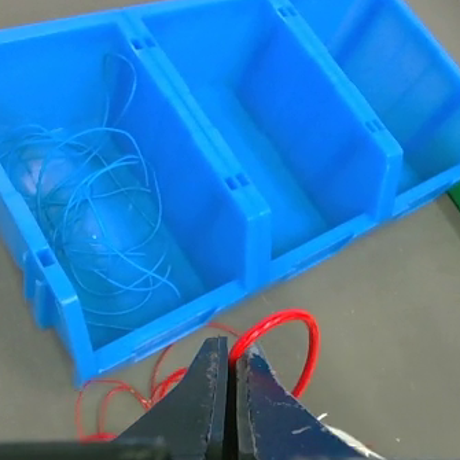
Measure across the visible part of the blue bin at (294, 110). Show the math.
Physical size ≈ 24.7 cm
Edge pixels: (148, 5), (295, 274)
Apparent size = √((295 - 148)² + (274 - 5)²) = 307 px
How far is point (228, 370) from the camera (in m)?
0.119
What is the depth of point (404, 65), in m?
0.569
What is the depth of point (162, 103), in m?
0.403
